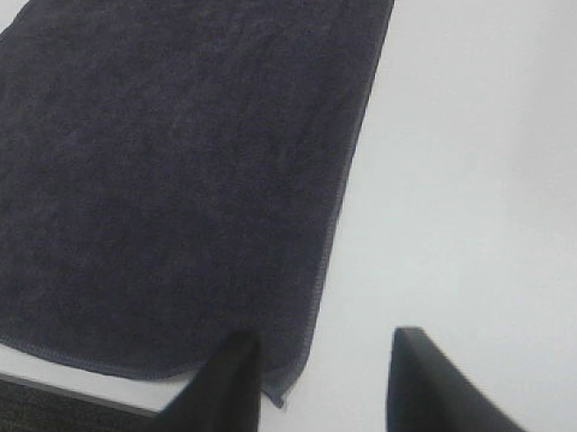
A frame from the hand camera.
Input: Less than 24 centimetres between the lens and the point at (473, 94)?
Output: No
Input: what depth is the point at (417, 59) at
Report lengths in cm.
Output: The point at (417, 59) sits about 48.7 centimetres away.
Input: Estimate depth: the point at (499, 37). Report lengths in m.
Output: Roughly 0.498 metres.
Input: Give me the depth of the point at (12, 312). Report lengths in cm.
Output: It's roughly 37.6 centimetres from the lens.
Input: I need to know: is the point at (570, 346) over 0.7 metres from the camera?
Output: No
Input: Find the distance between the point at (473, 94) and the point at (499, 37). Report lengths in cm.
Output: My estimate is 7.2 centimetres.
